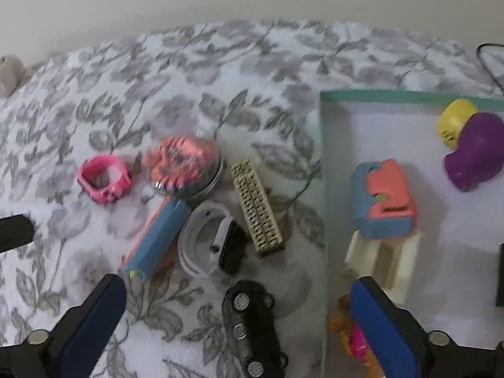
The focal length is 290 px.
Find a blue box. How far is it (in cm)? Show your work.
Pixel: (156, 237)
Opposite edges: (143, 229), (170, 246)
Apparent size = √((170 - 143)² + (246 - 229)²) = 32 px
Real size ≈ 2.3 cm
Distance = focal length · real size / apparent size = 290 · 2.3 / 32 = 20.8 cm
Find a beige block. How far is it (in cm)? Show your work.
Pixel: (258, 213)
Opposite edges: (242, 212), (269, 201)
Apparent size = √((269 - 242)² + (212 - 201)²) = 29 px
Real size ≈ 2.2 cm
Distance = focal length · real size / apparent size = 290 · 2.2 / 29 = 22.0 cm
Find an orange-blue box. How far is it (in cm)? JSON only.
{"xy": [384, 199], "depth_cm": 16.5}
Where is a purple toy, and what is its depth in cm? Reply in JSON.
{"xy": [478, 150], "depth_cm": 16.0}
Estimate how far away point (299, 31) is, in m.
0.336
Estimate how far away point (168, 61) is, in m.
0.363
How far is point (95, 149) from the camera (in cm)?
30.9
